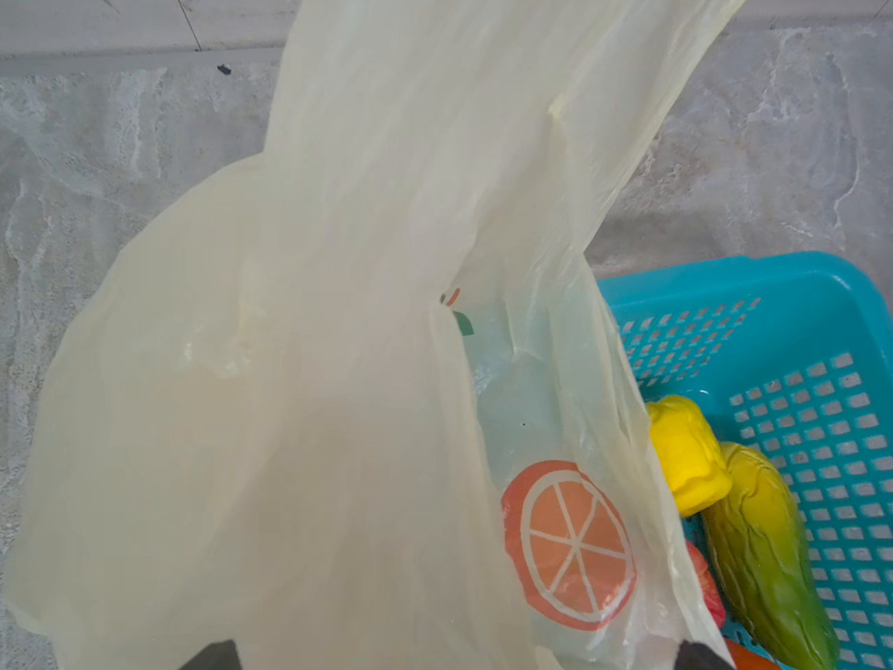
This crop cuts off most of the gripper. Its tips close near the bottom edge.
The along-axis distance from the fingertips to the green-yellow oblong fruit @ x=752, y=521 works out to 0.144 meters.
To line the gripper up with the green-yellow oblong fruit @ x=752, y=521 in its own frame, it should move 0.170 meters right and 0.096 meters down.
